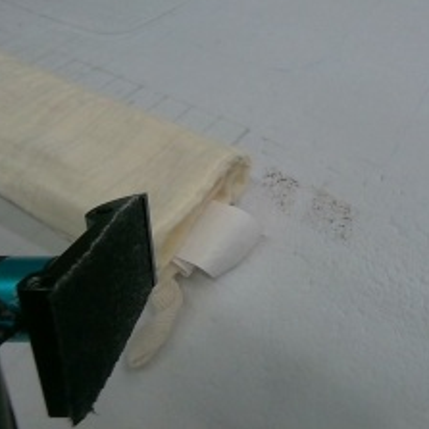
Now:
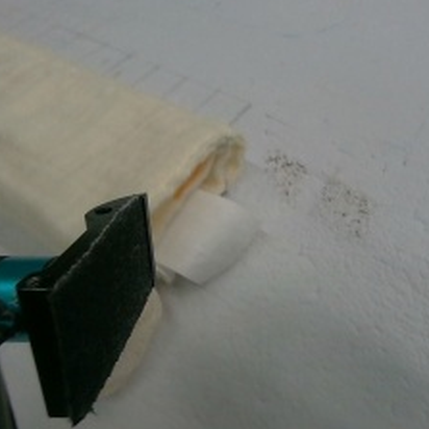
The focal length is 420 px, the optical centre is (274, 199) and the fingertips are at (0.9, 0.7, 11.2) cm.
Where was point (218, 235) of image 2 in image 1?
[229, 237]
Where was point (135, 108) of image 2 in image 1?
[160, 133]
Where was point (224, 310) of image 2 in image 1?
[232, 298]
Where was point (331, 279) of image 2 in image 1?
[321, 273]
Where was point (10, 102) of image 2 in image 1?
[52, 127]
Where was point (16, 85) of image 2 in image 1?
[55, 113]
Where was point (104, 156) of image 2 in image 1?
[139, 172]
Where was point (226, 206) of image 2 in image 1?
[235, 213]
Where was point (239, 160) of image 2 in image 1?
[245, 176]
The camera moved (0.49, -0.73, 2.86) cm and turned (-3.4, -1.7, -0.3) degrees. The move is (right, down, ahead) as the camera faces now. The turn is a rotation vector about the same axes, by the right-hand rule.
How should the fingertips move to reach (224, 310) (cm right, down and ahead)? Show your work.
Match in image 1: (232, 298)
Lens distortion: small
With the camera's turn undone = (232, 298) rotated by (3.4, 1.7, 0.3) degrees = (245, 272)
Parallax in y = 272 - 310 = -38 px
Pixels from centre = 272 - 199 = 73 px
Depth = (focal length * move down - pixels from centre * move ahead) / parallax = (420 * (-0.73) - 73 * 2.86) / (-38) = (-306.6 - 208.78) / (-38) = -515.38 / (-38) = 13.6 cm
Right of the camera = (x - centre x) * depth / focal length = (224 - 274) * 13.6 / 420 = -1.6 cm
Down from the camera = (y - centre y) * depth / focal length = (310 - 199) * 13.6 / 420 = 3.6 cm
From the fingertips = (right, down, depth) - fingertips = (-1.6, 3.6, 13.6) - (0.9, 0.7, 11.2) = (-2.5, 2.9, 2.4) cm
Between the fingers? no
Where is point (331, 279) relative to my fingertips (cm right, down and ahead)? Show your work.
Match in image 1: (321, 273)
Lens distortion: small
With the camera's turn undone = (321, 273) rotated by (3.4, 1.7, 0.3) degrees = (333, 248)
Parallax in y = 248 - 279 = -31 px
Pixels from centre = 248 - 199 = 49 px
Depth = (focal length * move down - pixels from centre * move ahead) / parallax = (420 * (-0.73) - 49 * 2.86) / (-31) = (-306.6 - 140.14) / (-31) = -446.74 / (-31) = 14.4 cm
Right of the camera = (x - centre x) * depth / focal length = (331 - 274) * 14.4 / 420 = 2.0 cm
Down from the camera = (y - centre y) * depth / focal length = (279 - 199) * 14.4 / 420 = 2.7 cm
From the fingertips = (right, down, depth) - fingertips = (2.0, 2.7, 14.4) - (0.9, 0.7, 11.2) = (1.1, 2.0, 3.2) cm
Between the fingers? no
